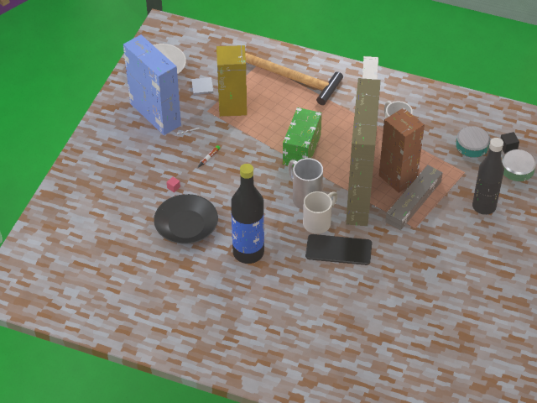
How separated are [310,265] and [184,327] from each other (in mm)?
344

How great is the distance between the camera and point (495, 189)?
3.129 meters

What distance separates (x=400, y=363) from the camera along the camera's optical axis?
9.578 ft

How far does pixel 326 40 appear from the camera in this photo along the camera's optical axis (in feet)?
16.032

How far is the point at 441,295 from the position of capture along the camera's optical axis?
304.0 cm

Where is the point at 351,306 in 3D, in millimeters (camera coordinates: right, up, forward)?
(195, -244, 3022)

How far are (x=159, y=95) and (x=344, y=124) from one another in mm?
496

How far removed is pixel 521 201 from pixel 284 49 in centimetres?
80.3

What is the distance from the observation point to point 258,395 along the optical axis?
286.8 centimetres

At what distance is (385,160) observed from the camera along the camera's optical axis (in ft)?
10.548

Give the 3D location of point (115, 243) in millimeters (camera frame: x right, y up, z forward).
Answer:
(-371, -103, 3141)

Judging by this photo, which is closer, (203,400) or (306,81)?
(306,81)

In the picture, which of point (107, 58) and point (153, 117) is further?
point (107, 58)

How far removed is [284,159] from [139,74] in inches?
16.82

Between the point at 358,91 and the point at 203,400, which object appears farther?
the point at 203,400

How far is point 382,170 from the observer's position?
3253 millimetres

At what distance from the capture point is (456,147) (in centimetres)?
333.3
